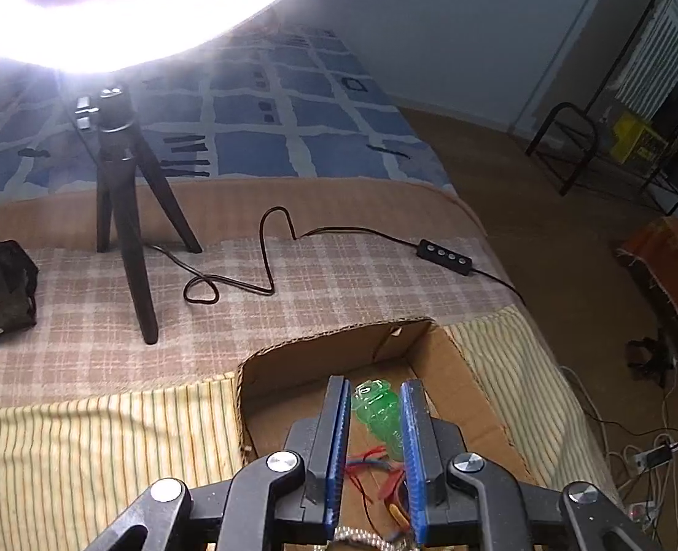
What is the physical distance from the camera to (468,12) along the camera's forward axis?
1.30 m

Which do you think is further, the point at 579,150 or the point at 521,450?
the point at 579,150

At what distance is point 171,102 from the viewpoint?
1.942ft

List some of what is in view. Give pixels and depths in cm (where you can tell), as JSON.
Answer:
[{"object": "yellow striped cloth", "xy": [33, 489]}, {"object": "black tripod", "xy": [125, 212], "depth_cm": 24.5}, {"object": "green pendant", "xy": [378, 415], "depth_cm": 13.2}, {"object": "red cord", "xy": [392, 485]}, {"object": "open cardboard box", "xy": [272, 360], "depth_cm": 25.3}]

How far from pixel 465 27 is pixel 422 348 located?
165.1 centimetres

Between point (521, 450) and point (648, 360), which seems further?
point (648, 360)

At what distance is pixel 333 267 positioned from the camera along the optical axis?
40.1 centimetres

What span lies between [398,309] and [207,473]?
9.51 inches

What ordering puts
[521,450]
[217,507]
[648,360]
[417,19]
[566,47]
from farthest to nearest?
1. [566,47]
2. [417,19]
3. [648,360]
4. [521,450]
5. [217,507]

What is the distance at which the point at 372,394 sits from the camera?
134 millimetres

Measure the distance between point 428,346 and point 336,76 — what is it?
0.79 meters

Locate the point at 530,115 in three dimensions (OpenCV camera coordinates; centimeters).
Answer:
(105.3, -91.8, 180.6)

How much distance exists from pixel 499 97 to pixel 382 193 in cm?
163.6

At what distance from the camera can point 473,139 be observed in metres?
1.65

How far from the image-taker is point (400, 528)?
0.751ft

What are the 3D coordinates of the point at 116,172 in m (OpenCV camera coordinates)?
(-0.158, -0.073, 0.228)

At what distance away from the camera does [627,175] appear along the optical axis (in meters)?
2.10

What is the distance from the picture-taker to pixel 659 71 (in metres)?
1.13
